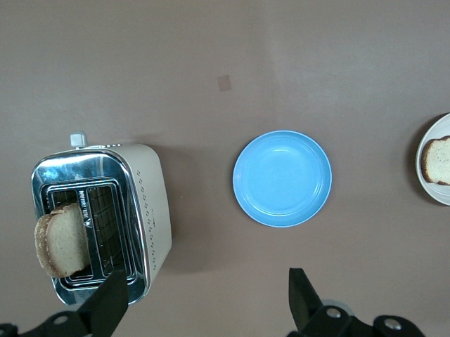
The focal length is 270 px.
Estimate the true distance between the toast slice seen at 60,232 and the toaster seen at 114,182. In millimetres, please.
101 millimetres
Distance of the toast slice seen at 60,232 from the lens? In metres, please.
0.377 metres
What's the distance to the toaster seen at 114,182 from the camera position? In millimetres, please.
389 millimetres
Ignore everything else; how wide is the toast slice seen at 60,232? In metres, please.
0.068 metres
